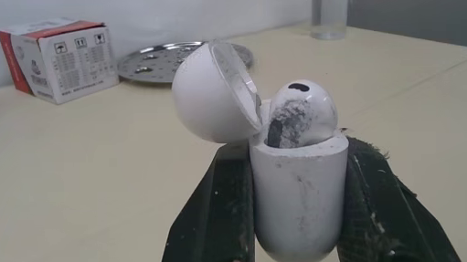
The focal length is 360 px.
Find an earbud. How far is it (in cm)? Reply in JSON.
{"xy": [303, 112], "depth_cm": 7.3}
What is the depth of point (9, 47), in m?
0.511
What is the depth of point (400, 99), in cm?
45.8
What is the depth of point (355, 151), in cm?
7.8
